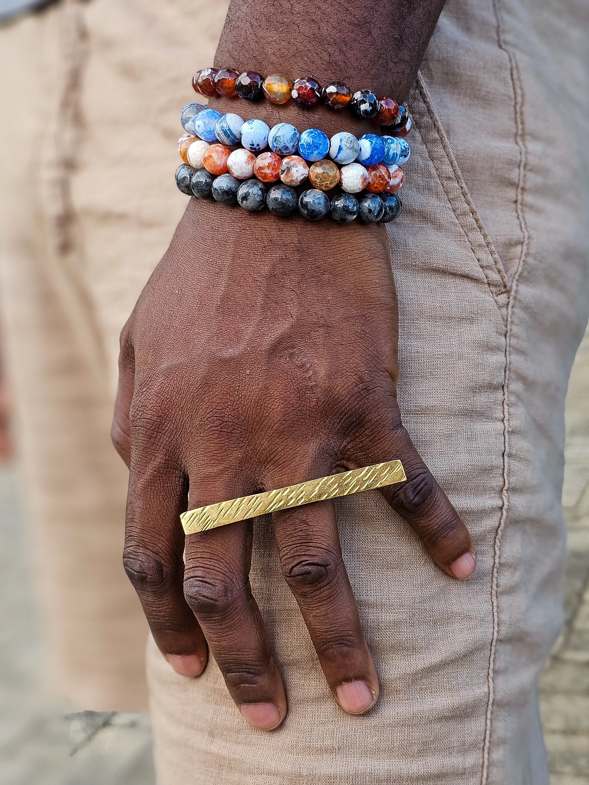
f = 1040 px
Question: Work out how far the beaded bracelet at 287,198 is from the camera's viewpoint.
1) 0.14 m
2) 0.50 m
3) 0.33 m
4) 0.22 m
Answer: 3)

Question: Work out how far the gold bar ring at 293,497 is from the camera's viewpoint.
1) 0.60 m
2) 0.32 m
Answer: 2)

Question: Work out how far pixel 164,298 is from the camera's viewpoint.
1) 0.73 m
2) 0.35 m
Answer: 2)

